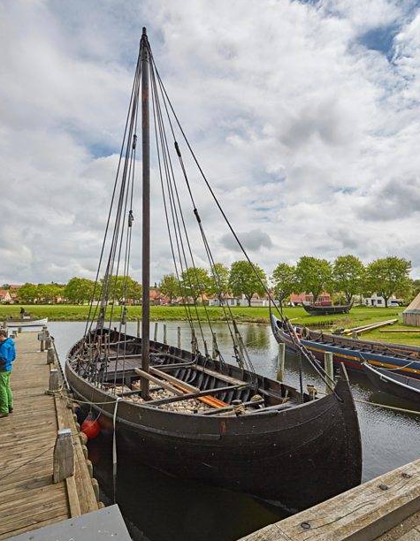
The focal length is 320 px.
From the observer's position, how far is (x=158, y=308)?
71.0 m

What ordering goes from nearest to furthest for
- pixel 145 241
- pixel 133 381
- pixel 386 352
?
pixel 145 241
pixel 133 381
pixel 386 352

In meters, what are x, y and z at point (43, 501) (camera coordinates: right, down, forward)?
(-2.41, 3.36, 4.66)

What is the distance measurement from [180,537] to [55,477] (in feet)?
9.34

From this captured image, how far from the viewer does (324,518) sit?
8.23 ft

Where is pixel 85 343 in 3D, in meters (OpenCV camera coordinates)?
(-5.75, 3.38, 14.83)

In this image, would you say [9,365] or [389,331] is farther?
[389,331]

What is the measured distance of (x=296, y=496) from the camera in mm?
6477

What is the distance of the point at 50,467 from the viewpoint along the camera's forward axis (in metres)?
5.68

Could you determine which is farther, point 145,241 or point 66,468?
point 145,241

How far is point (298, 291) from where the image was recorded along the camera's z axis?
7326 cm

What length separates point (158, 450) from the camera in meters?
7.02

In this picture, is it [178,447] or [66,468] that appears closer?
[66,468]

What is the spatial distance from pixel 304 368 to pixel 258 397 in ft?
49.8

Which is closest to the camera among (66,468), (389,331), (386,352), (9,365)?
(66,468)

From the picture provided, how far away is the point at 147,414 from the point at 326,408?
12.4 ft

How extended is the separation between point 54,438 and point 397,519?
6.75m

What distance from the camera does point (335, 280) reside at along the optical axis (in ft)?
235

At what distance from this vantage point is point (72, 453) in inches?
204

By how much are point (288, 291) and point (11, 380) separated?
2659 inches

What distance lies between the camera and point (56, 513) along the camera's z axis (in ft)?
14.5

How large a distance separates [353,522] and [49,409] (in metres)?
8.51

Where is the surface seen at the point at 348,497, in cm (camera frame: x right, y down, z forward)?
(119, 195, 276)
